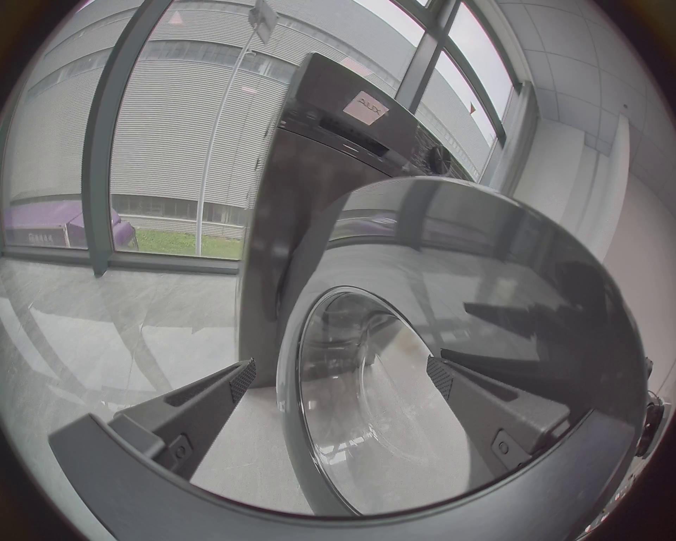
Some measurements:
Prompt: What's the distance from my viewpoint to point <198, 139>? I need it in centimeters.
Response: Approximately 59.5 centimeters.

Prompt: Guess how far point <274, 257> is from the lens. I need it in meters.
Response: Depth: 0.291 meters.

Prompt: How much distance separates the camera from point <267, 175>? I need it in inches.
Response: Roughly 8.5 inches from the viewpoint.

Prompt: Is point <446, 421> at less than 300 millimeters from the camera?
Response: Nope

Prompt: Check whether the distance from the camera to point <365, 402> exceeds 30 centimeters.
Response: Yep

